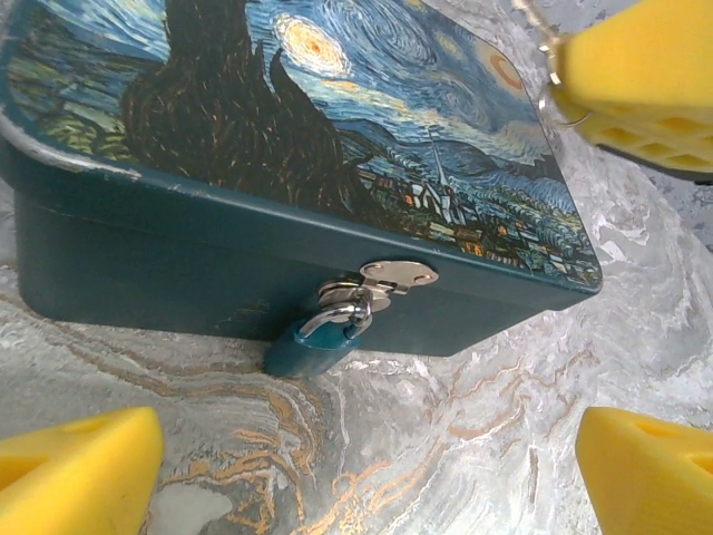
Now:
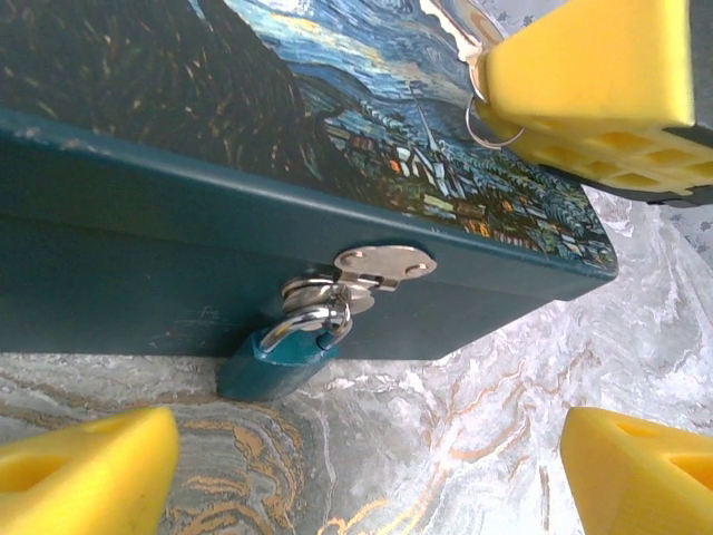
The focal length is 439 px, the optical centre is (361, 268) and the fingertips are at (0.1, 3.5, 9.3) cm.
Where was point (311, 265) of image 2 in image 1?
[342, 272]
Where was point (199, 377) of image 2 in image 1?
[243, 352]
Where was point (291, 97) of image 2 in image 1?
[334, 149]
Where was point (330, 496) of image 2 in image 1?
[344, 454]
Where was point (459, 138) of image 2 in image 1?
[467, 173]
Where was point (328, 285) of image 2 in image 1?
[354, 288]
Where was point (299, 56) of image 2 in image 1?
[341, 114]
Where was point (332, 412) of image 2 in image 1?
[348, 388]
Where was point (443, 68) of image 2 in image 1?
[460, 111]
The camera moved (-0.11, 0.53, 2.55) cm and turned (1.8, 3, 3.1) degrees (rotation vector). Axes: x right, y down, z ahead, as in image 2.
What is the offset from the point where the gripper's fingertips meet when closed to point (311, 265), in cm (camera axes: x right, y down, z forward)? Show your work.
Match in image 1: (342, 272)
Lens distortion: small
Without the rotation = (342, 272) rotated by (-1.8, -3, -3.1) degrees = (320, 287)
Parallax in y = 287 - 265 = 22 px
Pixels from centre = 287 - 268 = 19 px
Depth = (focal length × move down - pixels from centre × move ahead) / parallax = (439 × 0.53 - 19 × 2.55) / 22 = (232.67 - 48.45) / 22 = 184.22 / 22 = 8.4 cm
Right of the camera = (x - centre x) × depth / focal length = (311 - 361) × 8.4 / 439 = -1.0 cm
Down from the camera = (y - centre y) × depth / focal length = (265 - 268) × 8.4 / 439 = -0.1 cm
Offset = (right, down, depth) - fingertips = (-1.0, -0.1, 8.4) - (0.1, 3.5, 9.3) = (-1.1, -3.6, -0.9) cm
Is that point where the fingertips would close? no
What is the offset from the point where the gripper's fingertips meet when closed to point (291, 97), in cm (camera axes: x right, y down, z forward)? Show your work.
Match in image 1: (334, 149)
Lens distortion: small
Without the rotation = (334, 149) rotated by (-1.8, -3, -3.1) degrees = (305, 165)
Parallax in y = 165 - 97 = 68 px
Pixels from centre = 165 - 268 = -103 px
Depth = (focal length × move down - pixels from centre × move ahead) / parallax = (439 × 0.53 - (-103) × 2.55) / 68 = (232.67 - (-262.65)) / 68 = 495.32 / 68 = 7.3 cm
Right of the camera = (x - centre x) × depth / focal length = (291 - 361) × 7.3 / 439 = -1.2 cm
Down from the camera = (y - centre y) × depth / focal length = (97 - 268) × 7.3 / 439 = -2.8 cm
Offset = (right, down, depth) - fingertips = (-1.2, -2.8, 7.3) - (0.1, 3.5, 9.3) = (-1.3, -6.3, -2.0) cm
Is that point where the fingertips would close? no
